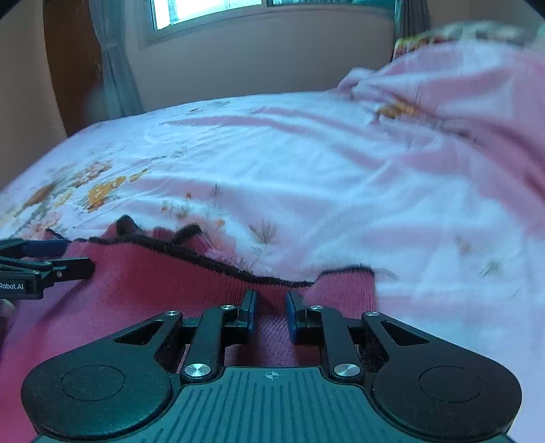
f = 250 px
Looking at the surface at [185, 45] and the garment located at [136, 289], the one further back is the surface at [185, 45].
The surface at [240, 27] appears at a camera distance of 108.0 centimeters.
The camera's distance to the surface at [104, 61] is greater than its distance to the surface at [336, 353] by 106.6 centimeters.
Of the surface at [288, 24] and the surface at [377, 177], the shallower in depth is the surface at [377, 177].
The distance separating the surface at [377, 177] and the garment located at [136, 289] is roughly 23.8 centimeters.
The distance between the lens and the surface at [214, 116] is 48.4 centimeters.
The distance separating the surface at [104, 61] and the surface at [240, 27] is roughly 96.4 centimeters.
